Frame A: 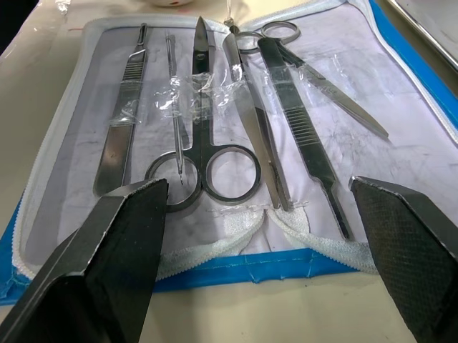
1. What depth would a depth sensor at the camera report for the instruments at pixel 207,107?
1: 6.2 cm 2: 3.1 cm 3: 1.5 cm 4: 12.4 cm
4
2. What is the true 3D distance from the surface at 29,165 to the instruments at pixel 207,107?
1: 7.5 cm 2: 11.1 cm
1
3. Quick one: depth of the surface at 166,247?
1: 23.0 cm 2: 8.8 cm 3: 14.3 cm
2
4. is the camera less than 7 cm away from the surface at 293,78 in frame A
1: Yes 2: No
2
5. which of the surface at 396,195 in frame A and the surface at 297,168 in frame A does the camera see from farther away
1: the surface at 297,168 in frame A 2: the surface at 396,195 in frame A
1
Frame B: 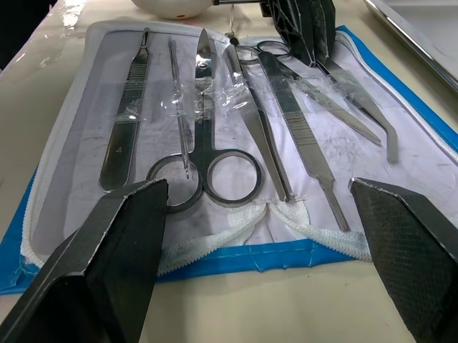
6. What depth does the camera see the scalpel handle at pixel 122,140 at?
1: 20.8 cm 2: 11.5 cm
2
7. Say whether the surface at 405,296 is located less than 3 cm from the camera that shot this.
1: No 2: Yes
1
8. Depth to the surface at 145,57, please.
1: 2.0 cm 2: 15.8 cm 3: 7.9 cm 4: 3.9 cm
2
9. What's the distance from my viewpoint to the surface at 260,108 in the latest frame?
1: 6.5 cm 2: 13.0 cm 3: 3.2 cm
2
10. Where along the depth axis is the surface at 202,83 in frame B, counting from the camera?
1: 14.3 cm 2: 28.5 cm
1
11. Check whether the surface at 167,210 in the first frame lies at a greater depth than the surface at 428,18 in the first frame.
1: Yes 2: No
2
